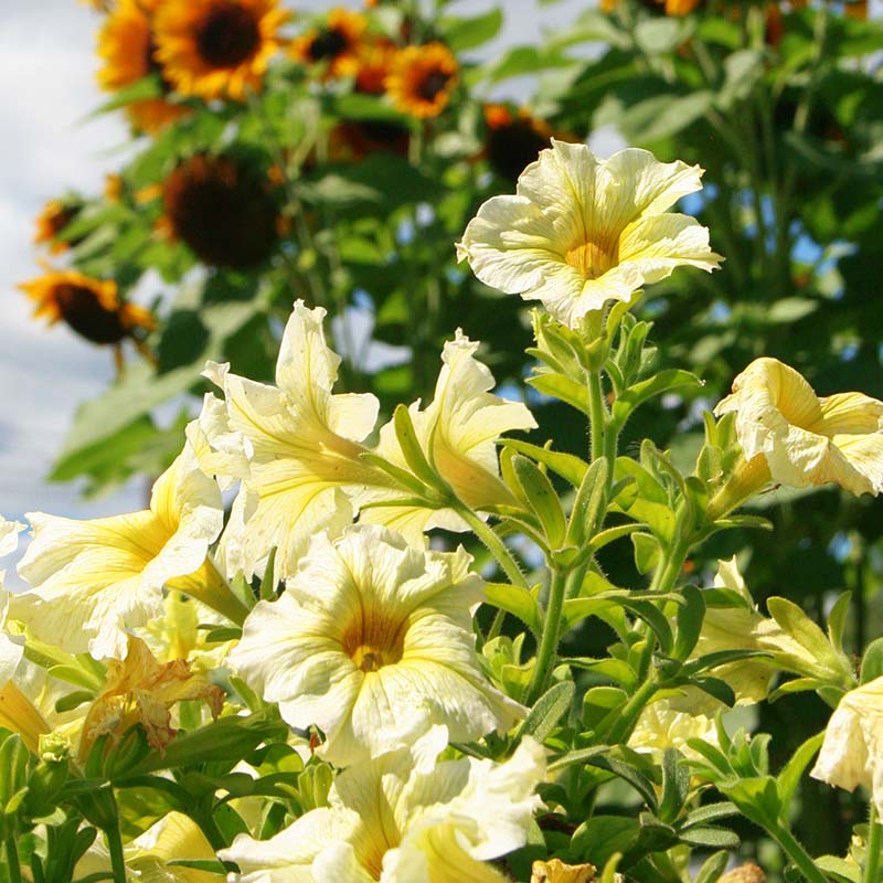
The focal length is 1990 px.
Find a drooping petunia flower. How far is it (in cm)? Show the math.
Location: (372, 646)
Edges: (246, 619), (520, 705)
Size in the image = sqrt((520 - 246)^2 + (705 - 619)^2) = 287 px
Real size: about 8.4 cm
Distance = focal length * real size / size in the image = 1990 * 8.4 / 287 = 58.2 cm
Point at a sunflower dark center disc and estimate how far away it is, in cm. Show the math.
Location: (88, 315)
Edges: (55, 288), (121, 339)
Size in the image = sqrt((121 - 55)^2 + (339 - 288)^2) = 83 px
Real size: about 5.8 cm
Distance = focal length * real size / size in the image = 1990 * 5.8 / 83 = 139.1 cm
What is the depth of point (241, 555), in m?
0.615
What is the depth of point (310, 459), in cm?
62.0
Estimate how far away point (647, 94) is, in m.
1.199
